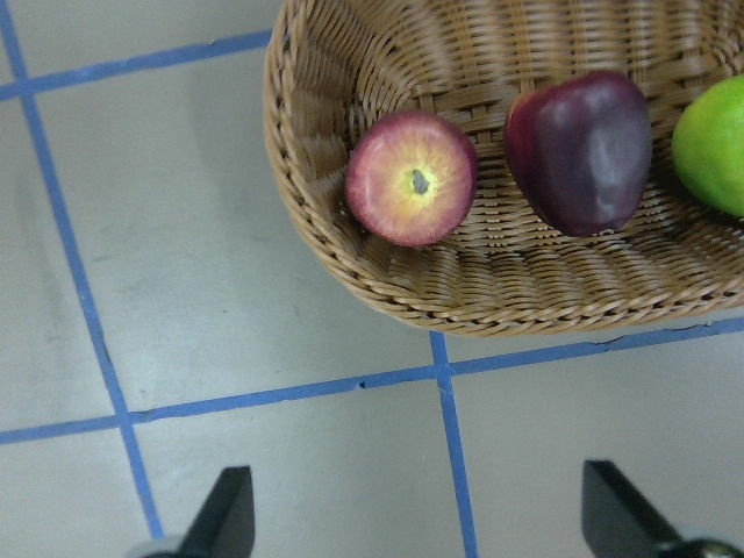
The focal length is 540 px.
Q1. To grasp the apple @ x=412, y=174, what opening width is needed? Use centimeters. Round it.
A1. 7 centimeters

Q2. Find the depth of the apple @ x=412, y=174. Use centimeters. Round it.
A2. 28 centimeters

